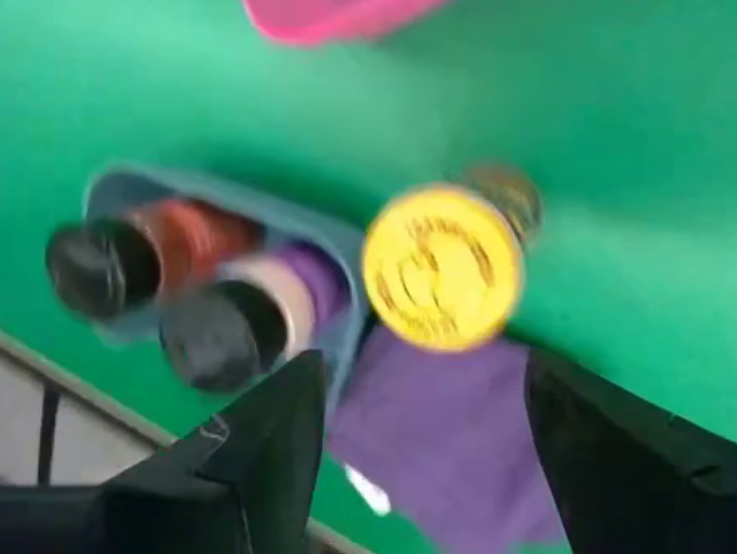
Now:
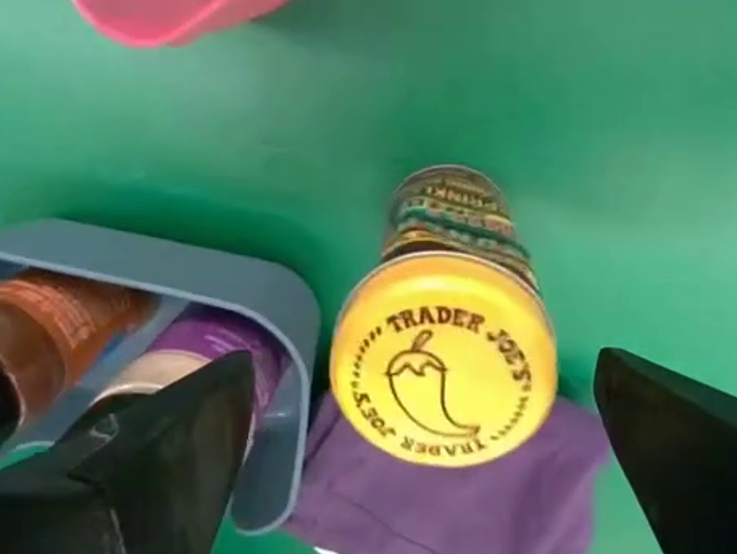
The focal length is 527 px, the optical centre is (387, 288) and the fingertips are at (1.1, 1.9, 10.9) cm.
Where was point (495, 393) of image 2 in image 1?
[468, 287]
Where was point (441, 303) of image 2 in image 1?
[444, 218]
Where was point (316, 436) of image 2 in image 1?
[361, 368]
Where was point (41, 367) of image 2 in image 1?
[178, 260]
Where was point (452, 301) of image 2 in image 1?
[452, 217]
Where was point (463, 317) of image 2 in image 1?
[457, 230]
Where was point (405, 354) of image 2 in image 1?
[413, 252]
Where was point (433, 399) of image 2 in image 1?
[426, 287]
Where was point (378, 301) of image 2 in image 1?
[401, 212]
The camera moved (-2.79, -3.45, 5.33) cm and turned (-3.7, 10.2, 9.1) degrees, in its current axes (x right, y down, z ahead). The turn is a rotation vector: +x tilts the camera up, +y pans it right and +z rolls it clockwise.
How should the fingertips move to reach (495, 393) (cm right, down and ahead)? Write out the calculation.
Same point in image 1: (468, 287)
Lens distortion: small
Corrected for the turn = (468, 287) rotated by (3.7, -10.2, -9.1) degrees = (370, 248)
Parallax in y = 248 - 393 = -145 px
Pixels from centre = 248 - 288 = -40 px
Depth = (focal length * move down - pixels from centre * move ahead) / parallax = (527 * (-3.45) - (-40) * 5.33) / (-145) = (-1818.15 - (-213.2)) / (-145) = -1604.95 / (-145) = 11.1 cm
Right of the camera = (x - centre x) * depth / focal length = (495 - 387) * 11.1 / 527 = 2.3 cm
Down from the camera = (y - centre y) * depth / focal length = (393 - 288) * 11.1 / 527 = 2.2 cm
From the fingertips = (right, down, depth) - fingertips = (2.3, 2.2, 11.1) - (1.1, 1.9, 10.9) = (1.2, 0.3, 0.2) cm
Would the fingertips close on that exact spot? yes
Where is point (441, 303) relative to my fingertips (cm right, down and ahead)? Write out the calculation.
Same point in image 1: (444, 218)
Lens distortion: small
Corrected for the turn = (444, 218) rotated by (3.7, -10.2, -9.1) degrees = (336, 182)
Parallax in y = 182 - 303 = -121 px
Pixels from centre = 182 - 288 = -106 px
Depth = (focal length * move down - pixels from centre * move ahead) / parallax = (527 * (-3.45) - (-106) * 5.33) / (-121) = (-1818.15 - (-564.98)) / (-121) = -1253.17 / (-121) = 10.4 cm
Right of the camera = (x - centre x) * depth / focal length = (441 - 387) * 10.4 / 527 = 1.1 cm
Down from the camera = (y - centre y) * depth / focal length = (303 - 288) * 10.4 / 527 = 0.3 cm
From the fingertips = (right, down, depth) - fingertips = (1.1, 0.3, 10.4) - (1.1, 1.9, 10.9) = (0.0, -1.6, -0.5) cm
Would the fingertips close on that exact spot? maybe
